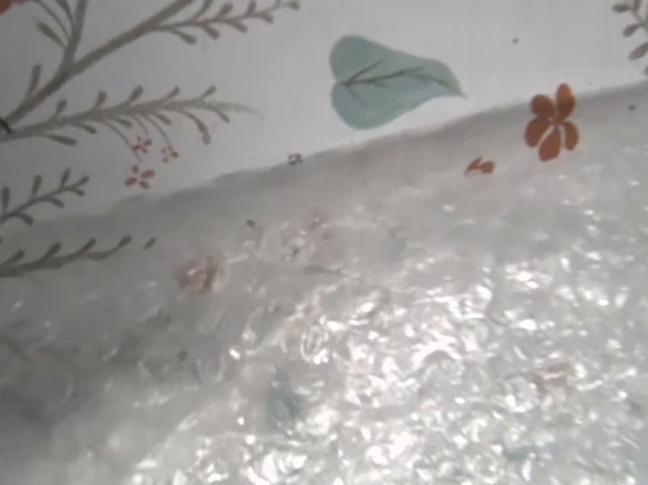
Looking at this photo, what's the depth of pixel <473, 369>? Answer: 14.7 centimetres.
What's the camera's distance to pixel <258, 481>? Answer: 12.9 centimetres.
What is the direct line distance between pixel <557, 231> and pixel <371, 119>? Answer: 5.7 centimetres.
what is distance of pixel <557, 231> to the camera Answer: 15.2 centimetres.
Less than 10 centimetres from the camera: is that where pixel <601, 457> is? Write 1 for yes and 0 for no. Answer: 0
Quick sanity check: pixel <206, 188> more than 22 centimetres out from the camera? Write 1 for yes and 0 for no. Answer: 0
